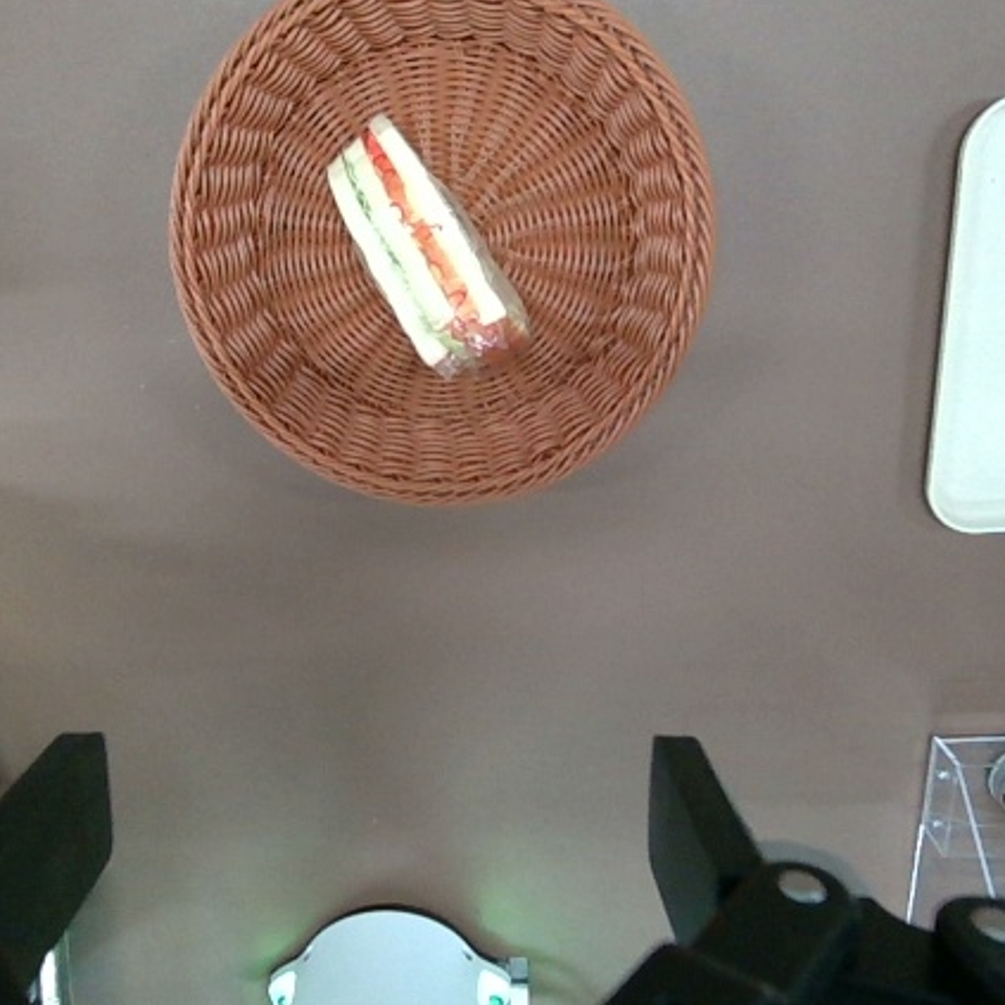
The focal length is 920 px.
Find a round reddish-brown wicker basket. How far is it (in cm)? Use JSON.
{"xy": [535, 103], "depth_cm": 50.9}
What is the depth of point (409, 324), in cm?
44.4
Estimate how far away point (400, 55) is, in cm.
50.4
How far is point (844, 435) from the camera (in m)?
0.58
